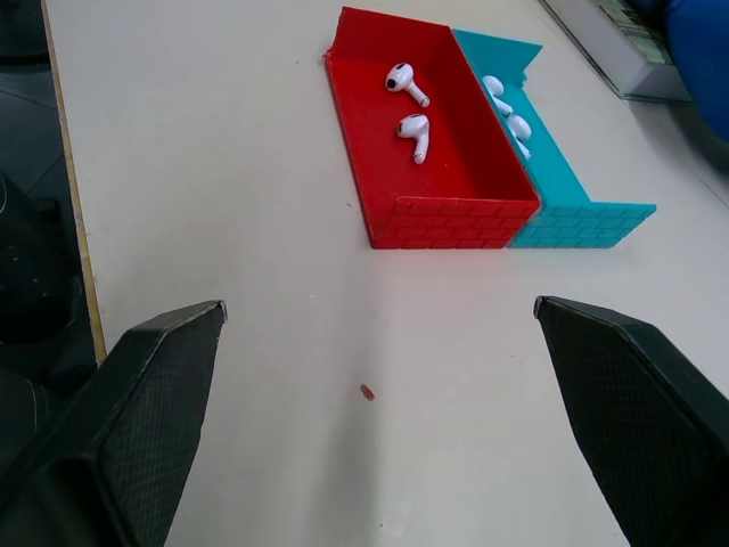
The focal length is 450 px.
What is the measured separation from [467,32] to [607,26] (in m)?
0.199

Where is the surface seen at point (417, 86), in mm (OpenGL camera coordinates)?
(39, 128, -302)

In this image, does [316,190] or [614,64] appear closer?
[316,190]

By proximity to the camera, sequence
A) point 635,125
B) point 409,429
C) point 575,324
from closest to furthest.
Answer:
point 575,324 < point 409,429 < point 635,125

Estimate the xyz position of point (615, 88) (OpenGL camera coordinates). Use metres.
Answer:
(0.230, 0.168, -0.398)

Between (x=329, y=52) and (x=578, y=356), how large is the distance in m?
0.257

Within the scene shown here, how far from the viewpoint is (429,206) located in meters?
0.195

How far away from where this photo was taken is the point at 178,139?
22.0cm

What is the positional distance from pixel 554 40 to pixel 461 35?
0.617ft

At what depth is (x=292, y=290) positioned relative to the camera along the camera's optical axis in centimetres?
18.8

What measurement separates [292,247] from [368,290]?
0.039 m

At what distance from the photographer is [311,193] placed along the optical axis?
0.733 feet

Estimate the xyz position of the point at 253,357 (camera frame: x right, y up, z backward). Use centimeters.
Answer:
(-4.0, -3.1, -16.7)

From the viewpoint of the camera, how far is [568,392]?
0.089 metres

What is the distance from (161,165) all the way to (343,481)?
0.160 metres

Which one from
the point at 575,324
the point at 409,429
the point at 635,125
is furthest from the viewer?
the point at 635,125

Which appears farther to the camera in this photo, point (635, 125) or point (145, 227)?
point (635, 125)

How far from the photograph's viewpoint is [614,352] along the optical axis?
0.074m

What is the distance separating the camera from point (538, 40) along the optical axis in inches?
16.25

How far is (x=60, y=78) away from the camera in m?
0.221

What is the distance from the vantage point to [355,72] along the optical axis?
29.3cm

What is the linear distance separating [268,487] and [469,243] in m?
0.146

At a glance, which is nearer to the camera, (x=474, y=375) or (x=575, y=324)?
(x=575, y=324)
